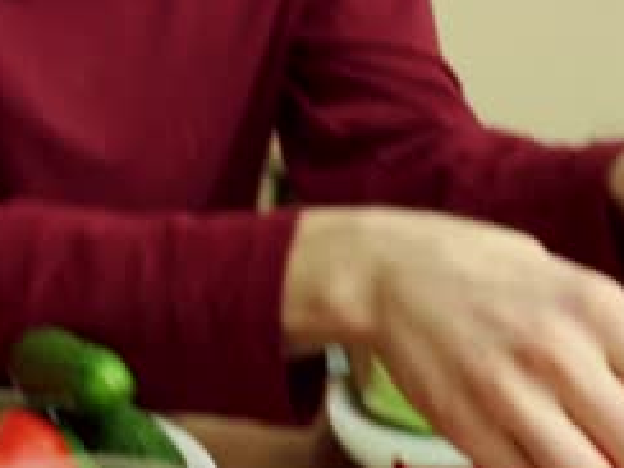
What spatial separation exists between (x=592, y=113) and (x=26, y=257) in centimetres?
142

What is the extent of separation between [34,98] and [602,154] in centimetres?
36

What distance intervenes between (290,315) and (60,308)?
0.12 meters

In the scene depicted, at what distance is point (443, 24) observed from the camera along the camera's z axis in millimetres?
2275

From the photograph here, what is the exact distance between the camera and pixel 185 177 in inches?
48.9

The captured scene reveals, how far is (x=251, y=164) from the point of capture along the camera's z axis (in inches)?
51.6

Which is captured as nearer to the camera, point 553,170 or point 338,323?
point 338,323

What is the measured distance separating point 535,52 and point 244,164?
98cm

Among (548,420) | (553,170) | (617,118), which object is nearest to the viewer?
(548,420)

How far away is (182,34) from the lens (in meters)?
1.21

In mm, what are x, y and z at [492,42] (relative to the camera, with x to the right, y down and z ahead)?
(223, -238, 2250)

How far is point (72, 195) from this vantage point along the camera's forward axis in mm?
1187

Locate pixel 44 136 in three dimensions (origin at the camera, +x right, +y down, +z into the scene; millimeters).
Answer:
(-170, -62, 1148)

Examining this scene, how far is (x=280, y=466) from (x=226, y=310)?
0.26ft

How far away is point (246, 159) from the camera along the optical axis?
1304mm

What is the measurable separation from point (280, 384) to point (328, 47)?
18.3 inches

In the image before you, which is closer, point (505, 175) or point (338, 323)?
point (338, 323)

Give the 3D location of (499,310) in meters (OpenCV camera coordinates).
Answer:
(0.08, 0.03, 0.77)

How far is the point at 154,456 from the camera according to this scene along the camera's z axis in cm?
78

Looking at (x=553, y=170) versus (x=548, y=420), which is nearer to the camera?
(x=548, y=420)

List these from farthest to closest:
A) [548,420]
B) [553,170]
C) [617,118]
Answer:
[617,118], [553,170], [548,420]

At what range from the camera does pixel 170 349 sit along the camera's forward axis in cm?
85

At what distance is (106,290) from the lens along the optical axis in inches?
33.5
